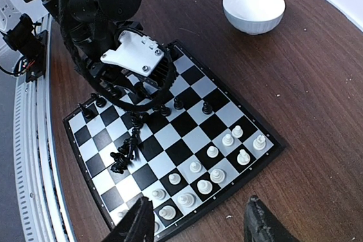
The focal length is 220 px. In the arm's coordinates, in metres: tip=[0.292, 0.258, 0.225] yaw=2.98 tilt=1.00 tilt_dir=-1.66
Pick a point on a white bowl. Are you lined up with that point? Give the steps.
White bowl: at (253, 7)
Going straight down, the gripper lands at: (217, 213)
Error right in the image ≈ 0.107 m
Error up in the image ≈ 0.376 m
Image right, in the arm's axes = (cos(yaw), sin(yaw)) = (cos(2.98), sin(2.98)) = (-0.987, 0.161)
Image up, in the arm's axes = (-sin(yaw), cos(yaw)) = (-0.161, -0.987)
Move = error right × image right + error up × image up = 0.107 × (-0.987, 0.161) + 0.376 × (-0.161, -0.987) = (-0.166, -0.354) m
Target = tip + move = (0.292, 0.258) + (-0.166, -0.354) = (0.126, -0.096) m
Length of the move = √((-0.166)² + (-0.354)²) = 0.391 m
Lined up (within 0.02 m)? 0.391 ≥ 0.02, so no
